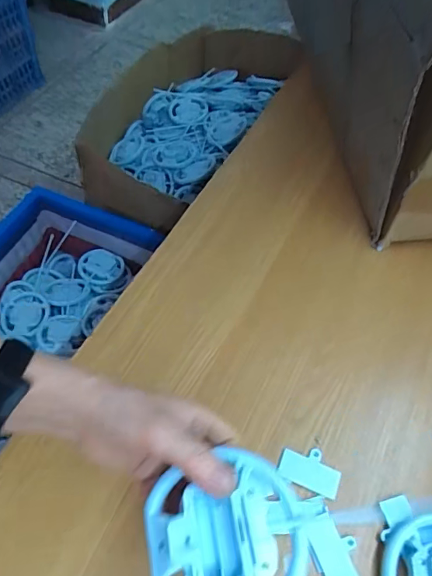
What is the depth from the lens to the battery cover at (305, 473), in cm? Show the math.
Edge pixels: (280, 455), (340, 482)
Actual span parallel to the image plane ≈ 5.9 cm
Span in pixels = √((340 - 280)² + (482 - 455)²) = 66 px
Focal length ≈ 460 px
Depth = focal length × actual span / span in pixels = 460 × 5.9 / 66 = 41.1 cm
